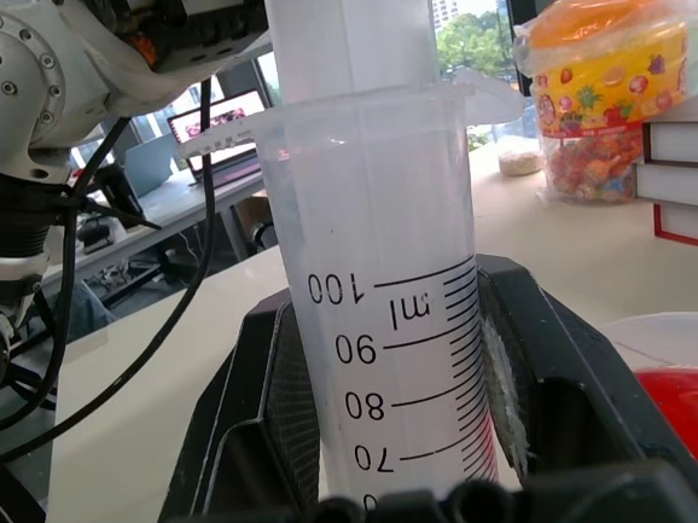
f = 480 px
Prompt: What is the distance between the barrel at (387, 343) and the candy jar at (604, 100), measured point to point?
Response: ~45.8 cm

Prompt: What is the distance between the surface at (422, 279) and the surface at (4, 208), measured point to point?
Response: ~23.7 cm

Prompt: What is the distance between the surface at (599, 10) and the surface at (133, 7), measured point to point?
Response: ~43.5 cm

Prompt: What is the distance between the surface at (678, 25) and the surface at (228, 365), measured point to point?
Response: ~48.6 cm

